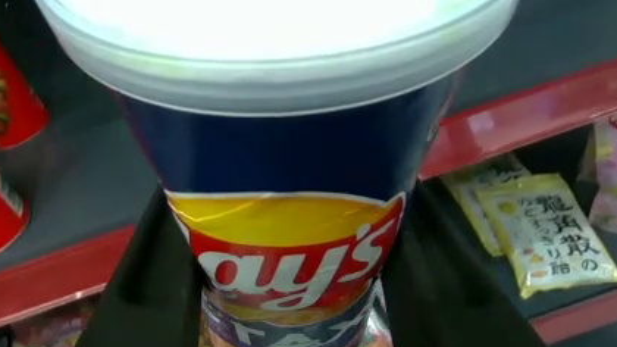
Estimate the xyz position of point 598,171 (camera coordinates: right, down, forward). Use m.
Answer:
(0.393, -0.002, 0.704)

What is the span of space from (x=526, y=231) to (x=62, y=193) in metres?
0.636

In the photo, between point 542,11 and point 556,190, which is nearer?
point 542,11

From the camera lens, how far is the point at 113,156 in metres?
0.403

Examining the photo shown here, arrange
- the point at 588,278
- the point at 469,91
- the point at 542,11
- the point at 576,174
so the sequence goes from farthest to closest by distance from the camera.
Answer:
the point at 576,174 > the point at 588,278 > the point at 542,11 > the point at 469,91

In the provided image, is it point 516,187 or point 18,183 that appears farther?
point 516,187

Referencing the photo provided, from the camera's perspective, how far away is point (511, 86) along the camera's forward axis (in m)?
0.364

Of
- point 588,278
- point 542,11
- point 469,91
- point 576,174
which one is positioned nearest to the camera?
point 469,91

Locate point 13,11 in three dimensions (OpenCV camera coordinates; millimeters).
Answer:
(-327, -181, 492)

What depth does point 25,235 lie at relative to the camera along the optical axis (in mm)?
351

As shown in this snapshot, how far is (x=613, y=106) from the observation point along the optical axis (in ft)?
1.252

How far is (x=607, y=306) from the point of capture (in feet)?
2.267

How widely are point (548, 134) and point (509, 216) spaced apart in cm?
40.8

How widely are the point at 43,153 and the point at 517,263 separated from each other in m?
0.634

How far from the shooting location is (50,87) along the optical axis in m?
0.517

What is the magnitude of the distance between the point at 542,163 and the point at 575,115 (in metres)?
0.512

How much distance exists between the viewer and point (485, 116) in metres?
0.359

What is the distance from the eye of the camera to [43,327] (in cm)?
75.2

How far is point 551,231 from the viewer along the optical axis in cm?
73.4

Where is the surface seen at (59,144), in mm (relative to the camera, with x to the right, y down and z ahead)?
(-241, -27, 434)

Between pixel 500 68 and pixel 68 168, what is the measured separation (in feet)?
1.209

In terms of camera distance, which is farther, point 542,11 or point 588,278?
point 588,278

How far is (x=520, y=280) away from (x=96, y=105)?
0.603 metres
